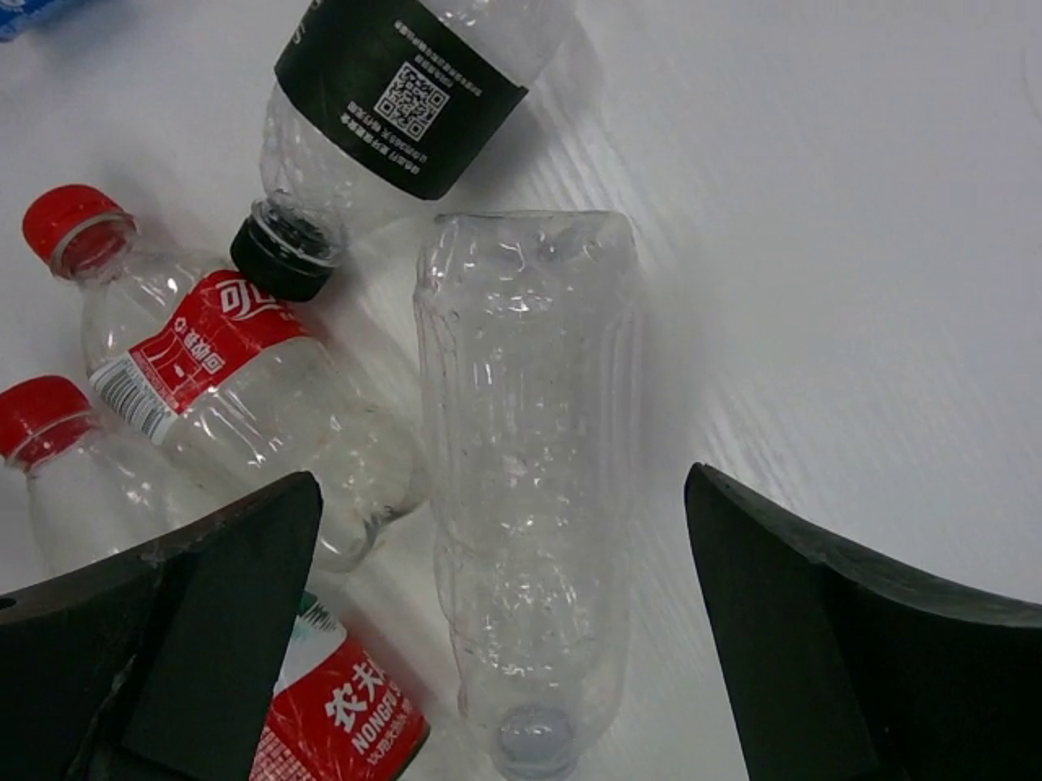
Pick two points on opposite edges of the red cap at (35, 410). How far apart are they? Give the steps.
Actual size: about 2.5 cm
Edges: (21, 382), (55, 450)
Size in pixels = sqrt((55 - 21)^2 + (450 - 382)^2) = 76 px
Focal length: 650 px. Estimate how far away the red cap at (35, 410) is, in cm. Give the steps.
Depth = focal length * actual size / size in pixels = 650 * 2.5 / 76 = 21.4 cm
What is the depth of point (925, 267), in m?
0.207
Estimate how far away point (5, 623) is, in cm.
6.2
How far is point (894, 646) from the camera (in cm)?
6.6
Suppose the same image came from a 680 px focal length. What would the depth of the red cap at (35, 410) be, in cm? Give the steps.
Depth = focal length * actual size / size in pixels = 680 * 2.5 / 76 = 22.4 cm
